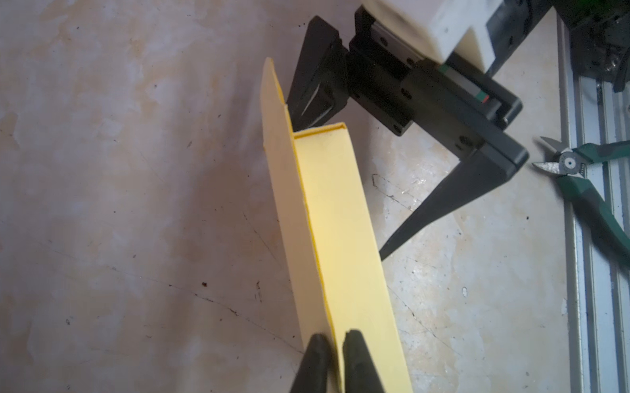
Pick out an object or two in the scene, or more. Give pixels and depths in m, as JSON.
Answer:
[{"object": "table", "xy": [115, 207], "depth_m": 0.226}, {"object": "paper box", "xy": [333, 215], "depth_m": 0.125}]

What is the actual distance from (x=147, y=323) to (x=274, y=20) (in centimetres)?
26.9

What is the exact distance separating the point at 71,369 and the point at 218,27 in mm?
281

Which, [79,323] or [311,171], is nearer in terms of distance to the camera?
[311,171]

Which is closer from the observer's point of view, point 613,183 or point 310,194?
point 310,194

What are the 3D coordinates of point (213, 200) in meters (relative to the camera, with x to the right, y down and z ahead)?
(-0.084, 0.003, 0.232)

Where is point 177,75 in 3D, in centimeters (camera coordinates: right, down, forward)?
(-12.0, -10.0, 24.8)

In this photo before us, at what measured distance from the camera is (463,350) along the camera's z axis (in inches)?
8.81

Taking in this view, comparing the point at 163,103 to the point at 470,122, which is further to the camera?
the point at 163,103

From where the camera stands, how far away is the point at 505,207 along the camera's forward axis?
248mm

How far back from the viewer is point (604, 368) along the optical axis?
22.8 centimetres

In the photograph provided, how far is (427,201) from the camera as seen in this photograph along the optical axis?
133 millimetres

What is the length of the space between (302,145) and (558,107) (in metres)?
0.316

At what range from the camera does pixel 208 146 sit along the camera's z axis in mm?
239

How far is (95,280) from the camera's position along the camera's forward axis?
0.216m

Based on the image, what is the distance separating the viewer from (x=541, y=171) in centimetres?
25.8

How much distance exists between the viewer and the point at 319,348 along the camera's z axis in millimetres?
84

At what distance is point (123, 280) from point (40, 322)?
57 millimetres
